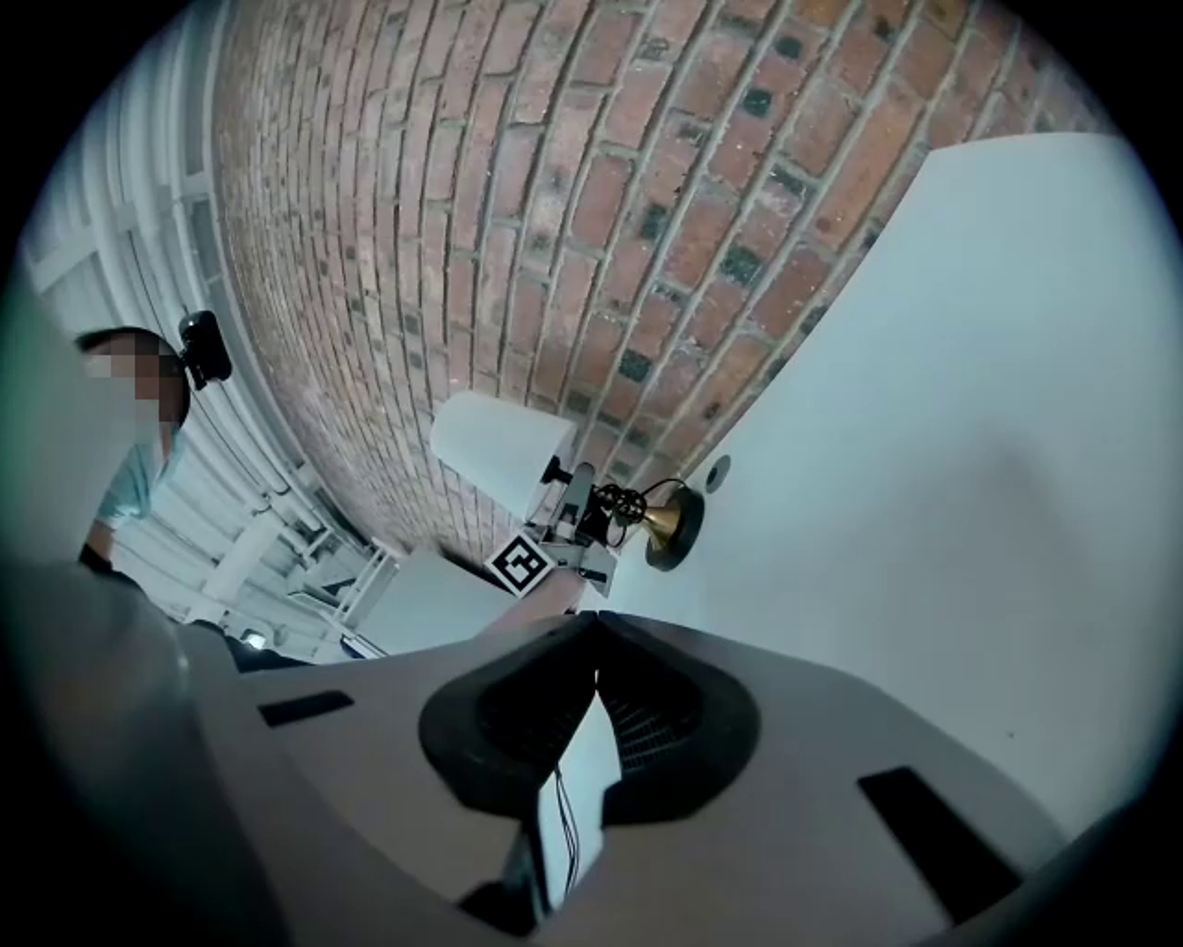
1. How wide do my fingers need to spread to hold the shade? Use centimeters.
Somewhere near 12.0 cm.
